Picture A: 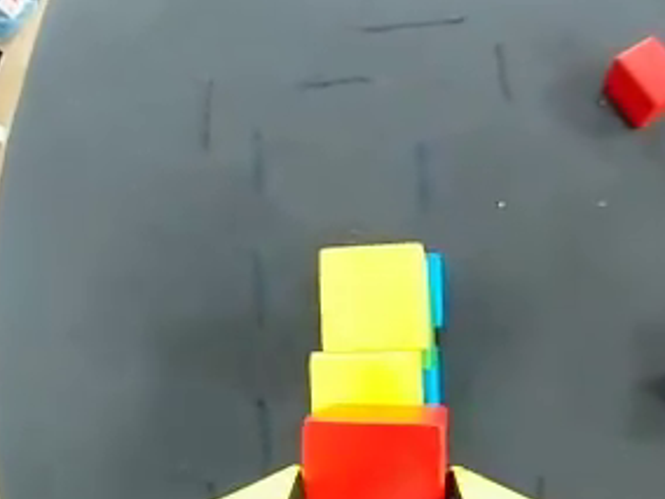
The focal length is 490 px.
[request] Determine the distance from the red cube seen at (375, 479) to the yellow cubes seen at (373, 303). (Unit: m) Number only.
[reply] 0.054
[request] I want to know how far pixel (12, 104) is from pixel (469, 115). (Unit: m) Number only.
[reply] 1.650
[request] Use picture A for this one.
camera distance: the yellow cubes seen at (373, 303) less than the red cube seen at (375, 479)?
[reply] no
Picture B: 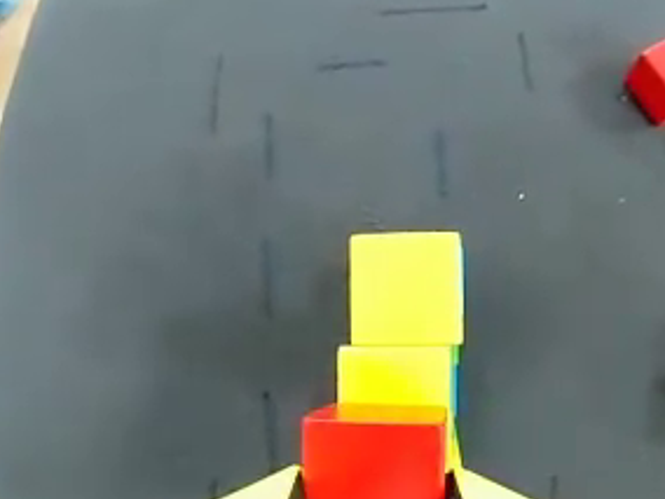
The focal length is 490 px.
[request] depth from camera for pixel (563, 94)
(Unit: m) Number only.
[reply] 0.218
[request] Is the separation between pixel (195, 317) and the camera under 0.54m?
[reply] yes
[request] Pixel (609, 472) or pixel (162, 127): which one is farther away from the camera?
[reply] pixel (162, 127)
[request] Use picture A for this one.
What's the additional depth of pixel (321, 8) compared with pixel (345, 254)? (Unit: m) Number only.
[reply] 0.125
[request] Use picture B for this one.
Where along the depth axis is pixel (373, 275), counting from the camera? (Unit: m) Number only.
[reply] 0.132
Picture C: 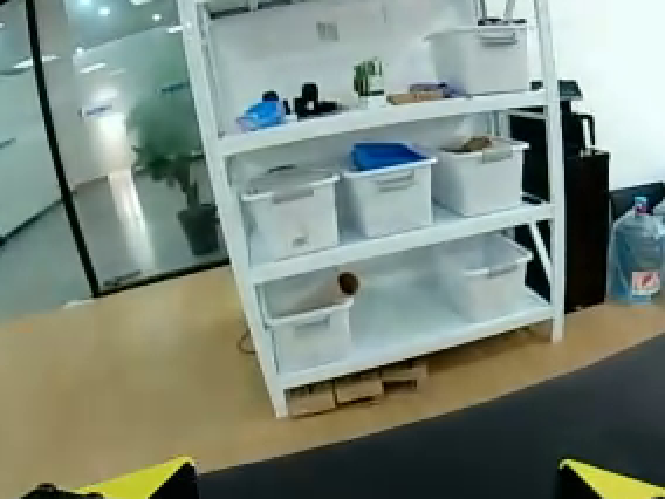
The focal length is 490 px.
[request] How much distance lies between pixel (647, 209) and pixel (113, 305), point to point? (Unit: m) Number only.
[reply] 3.152
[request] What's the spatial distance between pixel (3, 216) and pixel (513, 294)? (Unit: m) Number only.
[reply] 3.187
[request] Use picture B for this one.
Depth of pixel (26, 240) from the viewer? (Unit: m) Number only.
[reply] 0.269
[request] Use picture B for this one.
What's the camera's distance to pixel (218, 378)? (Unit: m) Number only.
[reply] 0.229
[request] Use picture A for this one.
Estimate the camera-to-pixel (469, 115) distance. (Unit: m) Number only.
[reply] 0.234
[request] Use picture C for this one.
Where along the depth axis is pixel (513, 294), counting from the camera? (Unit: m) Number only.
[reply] 1.766
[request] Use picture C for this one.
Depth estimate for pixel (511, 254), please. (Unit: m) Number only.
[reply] 1.803
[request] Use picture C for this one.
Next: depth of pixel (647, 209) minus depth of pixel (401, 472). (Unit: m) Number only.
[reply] 1.631
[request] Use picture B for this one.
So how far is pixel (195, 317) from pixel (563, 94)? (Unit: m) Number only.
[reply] 0.213
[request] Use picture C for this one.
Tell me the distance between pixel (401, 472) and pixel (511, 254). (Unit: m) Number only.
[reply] 1.517
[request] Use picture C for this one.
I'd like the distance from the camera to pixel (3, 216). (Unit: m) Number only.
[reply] 2.862
